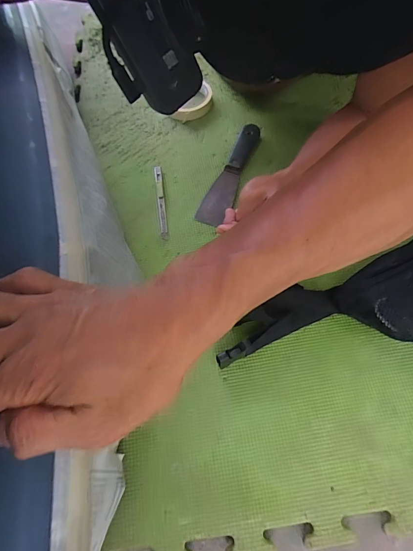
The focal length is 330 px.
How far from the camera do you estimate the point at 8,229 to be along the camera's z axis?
0.891ft

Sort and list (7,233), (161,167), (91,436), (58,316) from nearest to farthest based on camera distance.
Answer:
1. (91,436)
2. (58,316)
3. (7,233)
4. (161,167)

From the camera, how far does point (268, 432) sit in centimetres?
36.4

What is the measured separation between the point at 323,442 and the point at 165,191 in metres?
0.405

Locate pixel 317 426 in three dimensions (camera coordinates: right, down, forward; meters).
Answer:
(0.124, 0.169, 0.366)

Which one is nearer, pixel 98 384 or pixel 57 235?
pixel 98 384

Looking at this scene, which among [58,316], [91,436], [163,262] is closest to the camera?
[91,436]

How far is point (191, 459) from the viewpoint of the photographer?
0.355 meters

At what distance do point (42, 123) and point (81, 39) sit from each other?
0.572m

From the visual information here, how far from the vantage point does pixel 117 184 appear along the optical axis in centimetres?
53.7

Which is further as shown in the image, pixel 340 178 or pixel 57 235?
pixel 57 235

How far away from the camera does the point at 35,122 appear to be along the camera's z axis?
0.325m

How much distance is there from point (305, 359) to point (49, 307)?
0.298 meters

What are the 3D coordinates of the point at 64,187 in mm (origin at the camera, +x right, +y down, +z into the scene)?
(-132, -81, 306)

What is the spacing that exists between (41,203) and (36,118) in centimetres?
10.6

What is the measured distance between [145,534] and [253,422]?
0.509ft

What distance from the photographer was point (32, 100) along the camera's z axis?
34.3cm

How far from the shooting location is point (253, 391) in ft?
1.233

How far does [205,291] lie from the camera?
0.600 ft

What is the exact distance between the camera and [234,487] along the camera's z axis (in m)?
0.346

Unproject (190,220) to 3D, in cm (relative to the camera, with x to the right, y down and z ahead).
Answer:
(-2.4, -8.4, 49.6)

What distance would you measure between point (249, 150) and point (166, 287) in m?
0.415

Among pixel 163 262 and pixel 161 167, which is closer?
pixel 163 262
